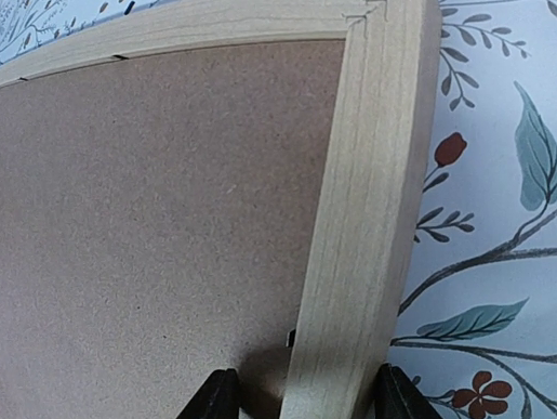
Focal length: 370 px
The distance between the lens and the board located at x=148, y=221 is 12.8 cm.
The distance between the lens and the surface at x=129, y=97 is 13.8 cm.
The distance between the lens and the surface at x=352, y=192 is 8.2 cm.
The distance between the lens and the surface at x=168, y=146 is 12.4 cm.
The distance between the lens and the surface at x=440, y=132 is 9.0 cm.
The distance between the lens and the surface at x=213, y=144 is 11.4 cm.
